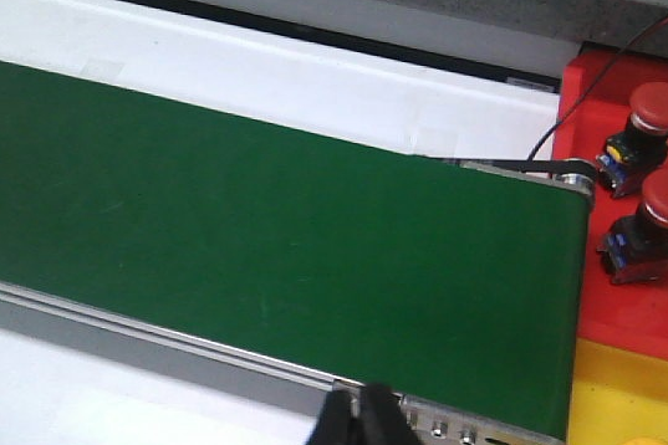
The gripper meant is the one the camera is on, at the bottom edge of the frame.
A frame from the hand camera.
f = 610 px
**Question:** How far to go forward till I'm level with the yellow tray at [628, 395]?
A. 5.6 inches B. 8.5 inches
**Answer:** B.

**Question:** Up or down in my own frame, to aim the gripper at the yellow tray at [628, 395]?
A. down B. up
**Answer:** A.

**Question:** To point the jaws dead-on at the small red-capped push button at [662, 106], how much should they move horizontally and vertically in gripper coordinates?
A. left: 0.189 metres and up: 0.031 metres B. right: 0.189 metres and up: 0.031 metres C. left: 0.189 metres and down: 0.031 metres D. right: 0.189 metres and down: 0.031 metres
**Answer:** B.

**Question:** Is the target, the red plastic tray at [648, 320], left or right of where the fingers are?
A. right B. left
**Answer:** A.

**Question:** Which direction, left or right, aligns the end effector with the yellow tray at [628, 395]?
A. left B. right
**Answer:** B.

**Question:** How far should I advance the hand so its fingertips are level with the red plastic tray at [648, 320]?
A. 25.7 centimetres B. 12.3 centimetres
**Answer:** A.

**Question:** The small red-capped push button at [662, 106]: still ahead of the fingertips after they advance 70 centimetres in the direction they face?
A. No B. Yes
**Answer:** A.

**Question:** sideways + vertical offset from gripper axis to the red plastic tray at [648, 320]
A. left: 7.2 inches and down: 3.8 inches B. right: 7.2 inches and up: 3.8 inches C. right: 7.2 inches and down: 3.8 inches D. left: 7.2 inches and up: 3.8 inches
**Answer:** C.

